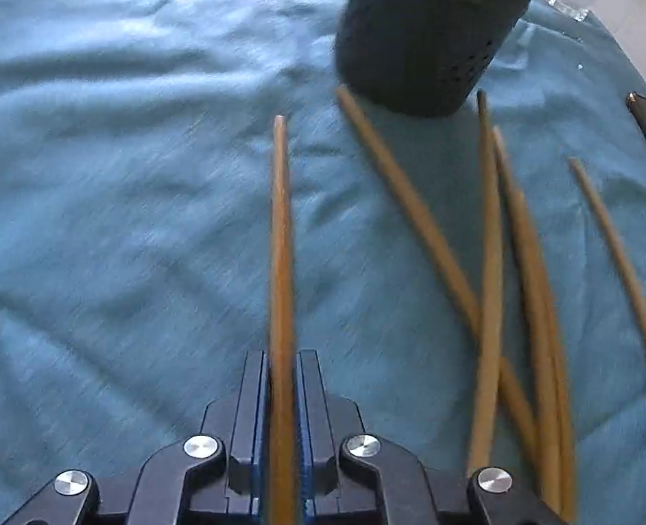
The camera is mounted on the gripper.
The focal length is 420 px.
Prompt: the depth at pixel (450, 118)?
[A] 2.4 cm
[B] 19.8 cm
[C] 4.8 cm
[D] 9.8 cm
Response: [B] 19.8 cm

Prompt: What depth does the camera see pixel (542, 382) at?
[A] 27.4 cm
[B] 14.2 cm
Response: [B] 14.2 cm

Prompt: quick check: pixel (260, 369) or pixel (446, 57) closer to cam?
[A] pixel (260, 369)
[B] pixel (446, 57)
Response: [A] pixel (260, 369)

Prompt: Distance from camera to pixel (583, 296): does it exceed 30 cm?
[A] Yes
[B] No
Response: [B] No

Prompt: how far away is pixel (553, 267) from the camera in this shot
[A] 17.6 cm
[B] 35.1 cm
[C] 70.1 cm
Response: [A] 17.6 cm

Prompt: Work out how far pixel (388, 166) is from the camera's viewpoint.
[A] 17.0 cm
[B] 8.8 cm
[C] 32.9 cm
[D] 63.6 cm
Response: [A] 17.0 cm

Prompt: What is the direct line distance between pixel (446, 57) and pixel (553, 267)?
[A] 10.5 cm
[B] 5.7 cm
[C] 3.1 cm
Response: [A] 10.5 cm

